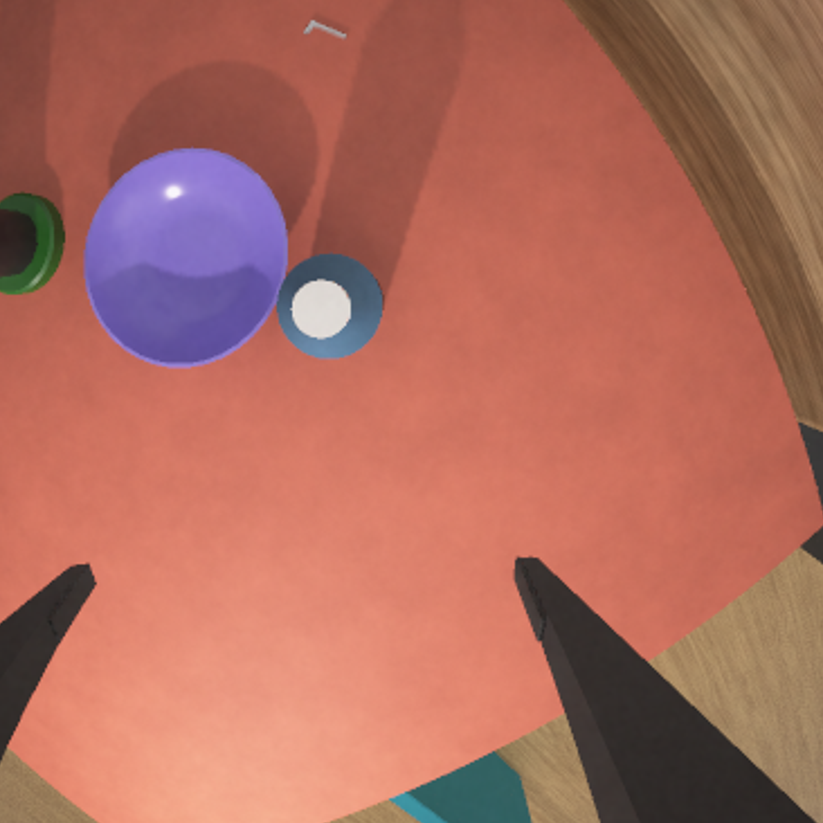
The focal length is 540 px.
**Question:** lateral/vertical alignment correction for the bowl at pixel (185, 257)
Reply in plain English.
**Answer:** Just 5.0 in to the left and 2.4 in up.

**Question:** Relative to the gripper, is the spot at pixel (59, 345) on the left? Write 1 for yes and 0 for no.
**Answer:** 1

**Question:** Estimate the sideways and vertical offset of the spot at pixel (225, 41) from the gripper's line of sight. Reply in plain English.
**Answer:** Jog 3.8 in to the left and 9.6 in up.

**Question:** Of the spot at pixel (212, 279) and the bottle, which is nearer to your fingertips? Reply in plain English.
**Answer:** It's the bottle.

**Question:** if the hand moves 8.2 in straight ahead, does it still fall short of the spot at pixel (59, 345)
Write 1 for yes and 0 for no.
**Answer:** 1

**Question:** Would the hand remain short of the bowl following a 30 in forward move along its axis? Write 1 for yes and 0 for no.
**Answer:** 0

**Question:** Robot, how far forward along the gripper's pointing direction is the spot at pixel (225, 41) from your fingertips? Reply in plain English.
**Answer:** The spot at pixel (225, 41) is 13.6 in ahead.

